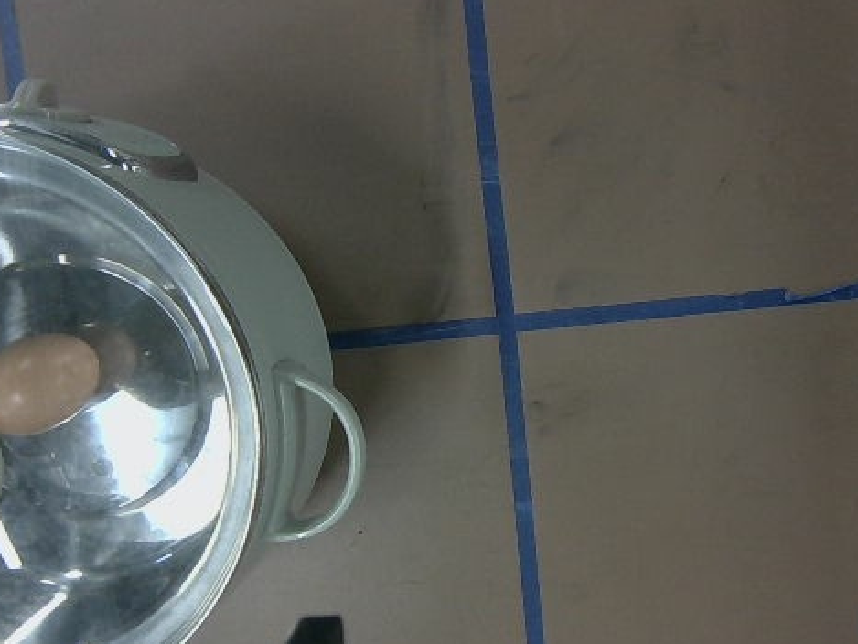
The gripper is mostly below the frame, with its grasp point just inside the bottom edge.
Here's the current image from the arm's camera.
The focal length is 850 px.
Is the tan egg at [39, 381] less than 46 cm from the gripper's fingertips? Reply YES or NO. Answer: YES.
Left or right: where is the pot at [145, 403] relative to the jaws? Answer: Looks like left.
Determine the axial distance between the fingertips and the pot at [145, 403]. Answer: About 24.1 cm along the axis.
